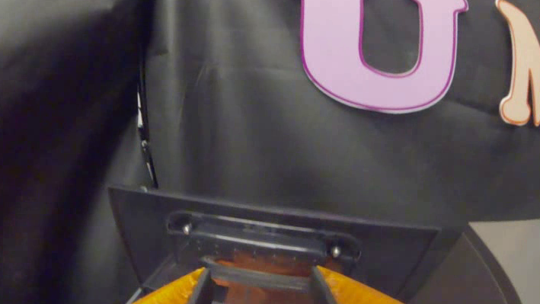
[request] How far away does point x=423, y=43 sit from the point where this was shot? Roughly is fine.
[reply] 31 cm
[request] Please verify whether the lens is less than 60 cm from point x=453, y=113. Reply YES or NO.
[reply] YES
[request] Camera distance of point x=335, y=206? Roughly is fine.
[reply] 45 cm
